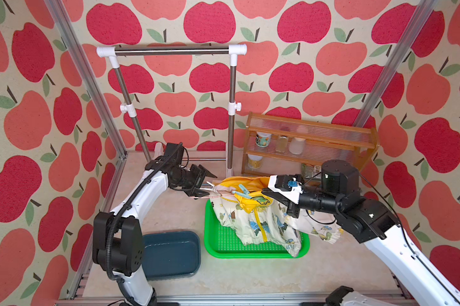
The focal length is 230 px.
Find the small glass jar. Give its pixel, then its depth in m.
(282, 139), 0.970 m
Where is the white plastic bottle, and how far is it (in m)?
(297, 145), 1.008 m
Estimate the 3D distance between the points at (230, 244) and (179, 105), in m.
0.657
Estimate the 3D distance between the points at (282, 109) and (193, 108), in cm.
41.4
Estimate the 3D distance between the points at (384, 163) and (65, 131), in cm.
123.5
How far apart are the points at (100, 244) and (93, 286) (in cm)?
46.7
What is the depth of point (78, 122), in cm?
90.0
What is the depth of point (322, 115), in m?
1.111
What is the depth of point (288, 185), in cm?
50.2
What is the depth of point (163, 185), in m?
0.619
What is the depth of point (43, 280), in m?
0.715
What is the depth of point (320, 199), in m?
0.537
